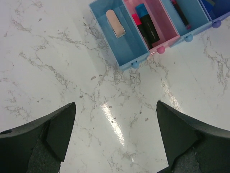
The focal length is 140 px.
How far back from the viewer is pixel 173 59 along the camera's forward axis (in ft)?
1.25

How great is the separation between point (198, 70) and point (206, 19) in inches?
4.95

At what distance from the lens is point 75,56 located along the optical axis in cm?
39.3

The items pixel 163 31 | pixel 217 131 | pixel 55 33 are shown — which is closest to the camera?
pixel 217 131

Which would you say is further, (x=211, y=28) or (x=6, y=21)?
(x=6, y=21)

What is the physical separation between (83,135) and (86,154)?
0.05 m

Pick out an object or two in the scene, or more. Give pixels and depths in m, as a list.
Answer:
- beige eraser (115, 23): 0.348 m

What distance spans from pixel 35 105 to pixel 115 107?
0.738 ft

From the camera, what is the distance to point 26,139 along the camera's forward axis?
68 millimetres

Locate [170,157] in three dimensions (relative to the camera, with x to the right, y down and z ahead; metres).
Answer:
(0.042, 0.055, 0.109)

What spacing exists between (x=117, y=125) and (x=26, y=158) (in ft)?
1.08

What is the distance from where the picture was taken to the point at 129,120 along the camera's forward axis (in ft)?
1.26

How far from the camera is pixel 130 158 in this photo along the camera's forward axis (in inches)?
15.09

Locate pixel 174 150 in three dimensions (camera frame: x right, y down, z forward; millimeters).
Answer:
(42, 46, 103)

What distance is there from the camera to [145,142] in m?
0.38

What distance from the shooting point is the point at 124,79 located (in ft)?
1.27

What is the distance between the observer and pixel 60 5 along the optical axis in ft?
1.30

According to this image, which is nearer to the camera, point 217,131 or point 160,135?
point 217,131
